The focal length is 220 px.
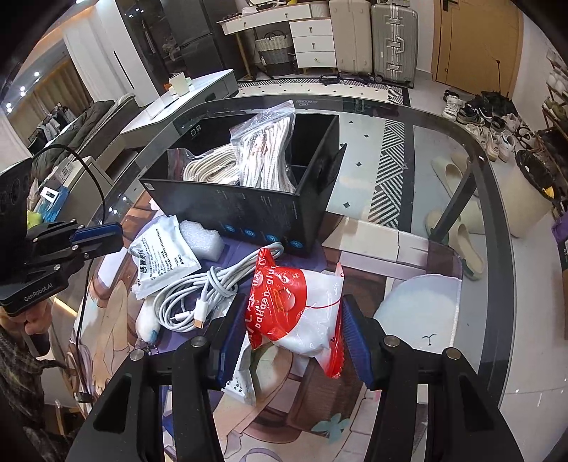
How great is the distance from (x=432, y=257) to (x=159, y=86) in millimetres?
3299

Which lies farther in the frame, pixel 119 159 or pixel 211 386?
pixel 119 159

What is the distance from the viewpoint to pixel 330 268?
181mm

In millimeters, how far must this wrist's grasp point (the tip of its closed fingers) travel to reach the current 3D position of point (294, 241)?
58

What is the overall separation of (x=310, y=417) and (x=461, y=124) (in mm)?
1594

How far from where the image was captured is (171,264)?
16.5cm

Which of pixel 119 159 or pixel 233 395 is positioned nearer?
pixel 233 395

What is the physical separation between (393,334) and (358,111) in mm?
380

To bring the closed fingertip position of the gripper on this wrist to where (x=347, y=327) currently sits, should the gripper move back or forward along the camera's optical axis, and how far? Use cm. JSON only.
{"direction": "back", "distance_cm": 3.0}

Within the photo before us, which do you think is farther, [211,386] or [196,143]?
[196,143]

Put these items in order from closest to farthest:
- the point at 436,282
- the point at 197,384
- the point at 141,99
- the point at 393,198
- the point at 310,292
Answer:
the point at 197,384 < the point at 310,292 < the point at 436,282 < the point at 393,198 < the point at 141,99

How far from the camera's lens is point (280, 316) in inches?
4.27

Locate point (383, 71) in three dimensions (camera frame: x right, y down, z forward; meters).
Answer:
(0.683, -1.350, 1.176)

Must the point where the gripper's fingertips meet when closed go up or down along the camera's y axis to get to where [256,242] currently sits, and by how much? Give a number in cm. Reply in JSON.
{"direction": "up", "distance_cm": 4.0}

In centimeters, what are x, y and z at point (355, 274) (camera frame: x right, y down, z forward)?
(5.1, 2.3, 17.5)

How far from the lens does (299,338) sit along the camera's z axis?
10.3 centimetres

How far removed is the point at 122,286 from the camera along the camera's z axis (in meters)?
0.206

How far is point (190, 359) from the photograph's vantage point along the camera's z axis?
6.5 centimetres

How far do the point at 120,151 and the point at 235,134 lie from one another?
74.13 inches

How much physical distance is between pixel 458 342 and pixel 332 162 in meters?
0.644

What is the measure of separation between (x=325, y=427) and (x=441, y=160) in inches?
39.73

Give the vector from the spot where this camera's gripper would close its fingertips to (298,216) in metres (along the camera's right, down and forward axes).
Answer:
(0.001, -0.056, 0.012)

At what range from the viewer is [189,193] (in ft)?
0.537

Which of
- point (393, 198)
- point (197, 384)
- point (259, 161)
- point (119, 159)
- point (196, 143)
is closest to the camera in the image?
point (197, 384)

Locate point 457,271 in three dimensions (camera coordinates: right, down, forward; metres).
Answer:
(0.148, 0.023, 0.158)

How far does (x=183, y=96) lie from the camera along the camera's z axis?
0.823m

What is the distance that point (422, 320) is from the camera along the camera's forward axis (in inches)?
5.76
